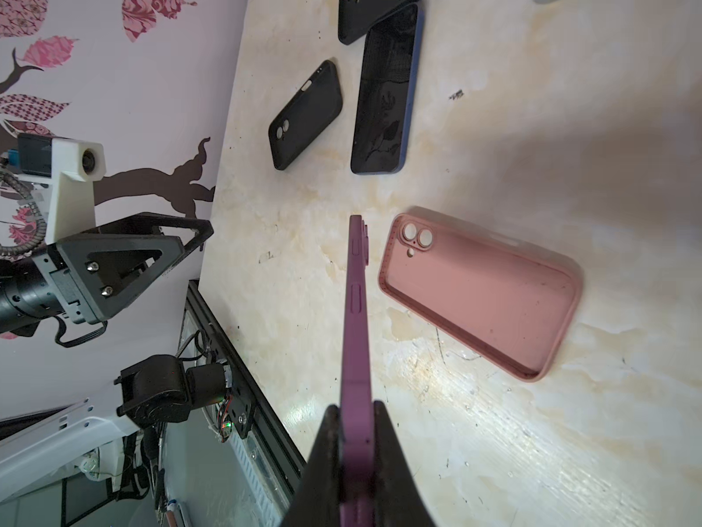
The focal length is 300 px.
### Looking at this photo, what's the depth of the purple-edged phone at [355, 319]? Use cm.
9.8 cm

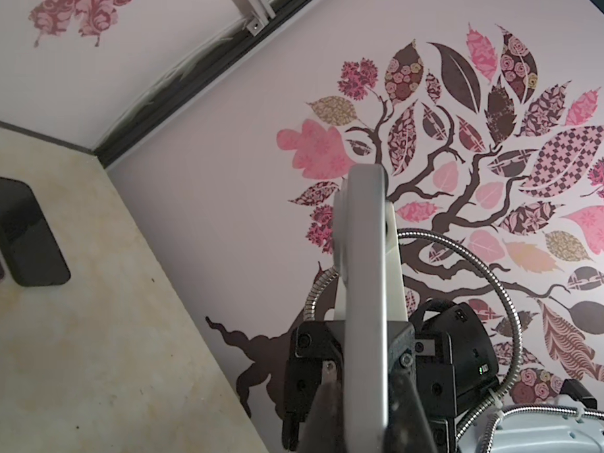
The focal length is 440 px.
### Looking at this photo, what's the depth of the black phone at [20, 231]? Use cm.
58.9 cm

